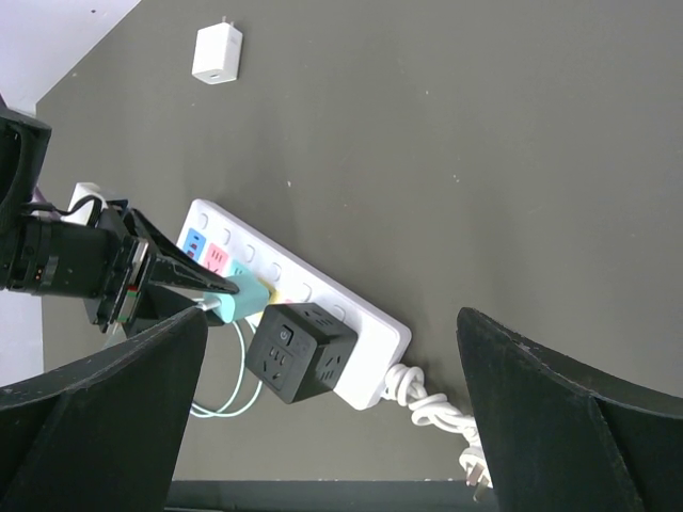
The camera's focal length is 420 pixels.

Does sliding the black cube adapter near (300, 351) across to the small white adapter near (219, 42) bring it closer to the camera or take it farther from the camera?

farther

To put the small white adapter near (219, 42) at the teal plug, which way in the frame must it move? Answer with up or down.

down

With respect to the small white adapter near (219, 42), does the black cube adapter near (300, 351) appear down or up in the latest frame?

down

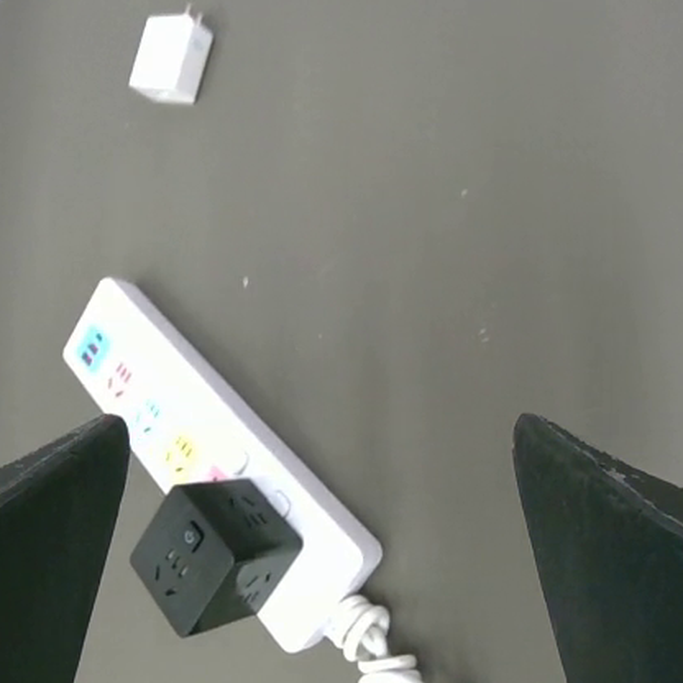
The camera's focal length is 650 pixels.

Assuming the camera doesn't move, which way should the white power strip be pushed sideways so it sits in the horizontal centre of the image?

right

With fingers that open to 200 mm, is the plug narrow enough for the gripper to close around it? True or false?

true

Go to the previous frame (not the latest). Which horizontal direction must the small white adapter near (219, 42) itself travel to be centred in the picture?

right

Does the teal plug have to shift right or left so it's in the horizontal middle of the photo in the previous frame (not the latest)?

right

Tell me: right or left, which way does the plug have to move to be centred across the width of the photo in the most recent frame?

right

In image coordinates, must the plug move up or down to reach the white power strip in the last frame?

up

